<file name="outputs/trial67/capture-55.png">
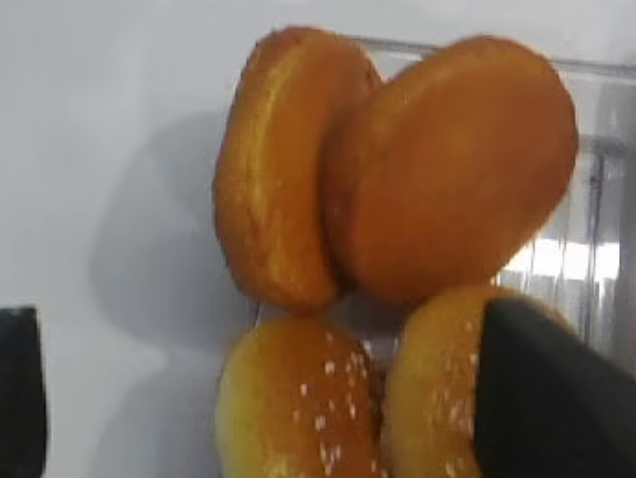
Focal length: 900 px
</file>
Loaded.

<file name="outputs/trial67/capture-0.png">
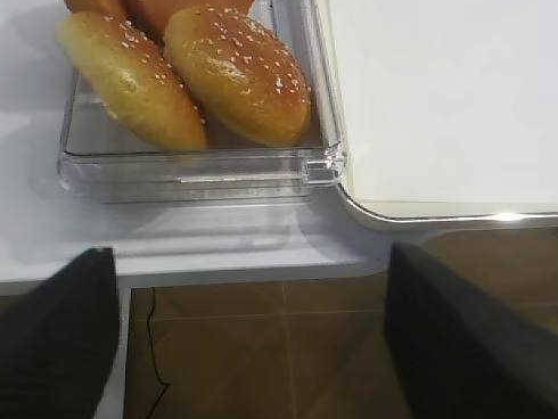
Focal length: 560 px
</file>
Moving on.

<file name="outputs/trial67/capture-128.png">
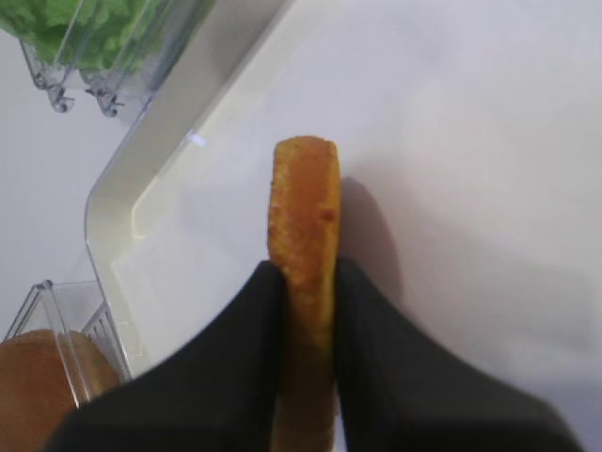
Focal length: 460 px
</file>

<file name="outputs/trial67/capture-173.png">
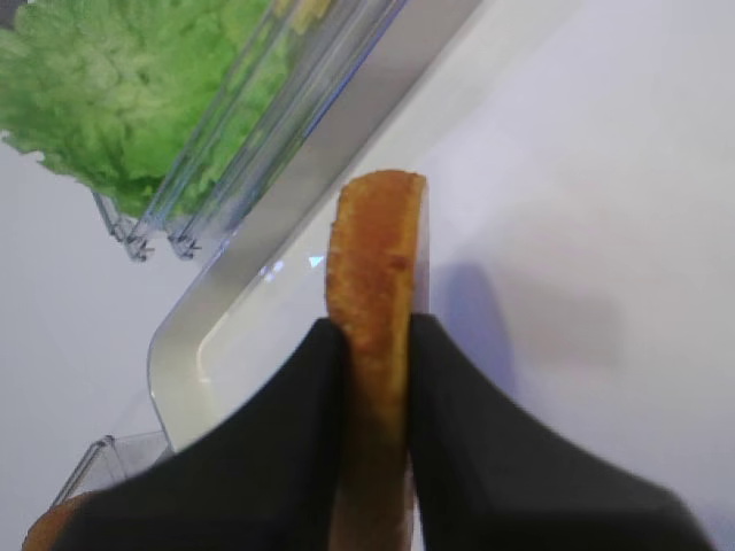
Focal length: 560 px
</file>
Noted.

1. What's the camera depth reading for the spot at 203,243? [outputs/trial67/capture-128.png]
Approx. 24.4 centimetres
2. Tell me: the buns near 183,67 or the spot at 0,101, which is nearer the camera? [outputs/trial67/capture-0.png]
The buns near 183,67
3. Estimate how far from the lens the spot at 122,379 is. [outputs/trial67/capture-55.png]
Approx. 34.9 centimetres
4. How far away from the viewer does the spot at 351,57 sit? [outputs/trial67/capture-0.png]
Approx. 36.4 centimetres
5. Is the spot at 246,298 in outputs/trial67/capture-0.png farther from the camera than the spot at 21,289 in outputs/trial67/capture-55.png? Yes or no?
Yes
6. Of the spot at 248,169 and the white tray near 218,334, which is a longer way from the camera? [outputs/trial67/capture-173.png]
The white tray near 218,334
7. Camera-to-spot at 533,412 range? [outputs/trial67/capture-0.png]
Approx. 6.8 centimetres
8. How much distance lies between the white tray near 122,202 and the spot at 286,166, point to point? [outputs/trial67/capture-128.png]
Approx. 19.2 centimetres
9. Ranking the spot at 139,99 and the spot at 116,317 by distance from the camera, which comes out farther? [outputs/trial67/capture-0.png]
The spot at 139,99
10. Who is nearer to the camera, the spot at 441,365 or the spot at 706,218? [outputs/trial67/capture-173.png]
The spot at 441,365
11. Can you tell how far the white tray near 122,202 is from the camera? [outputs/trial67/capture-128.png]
Approx. 27.9 centimetres
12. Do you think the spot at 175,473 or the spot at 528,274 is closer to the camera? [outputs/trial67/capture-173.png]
The spot at 175,473
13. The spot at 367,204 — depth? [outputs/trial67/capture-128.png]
Approx. 17.6 centimetres
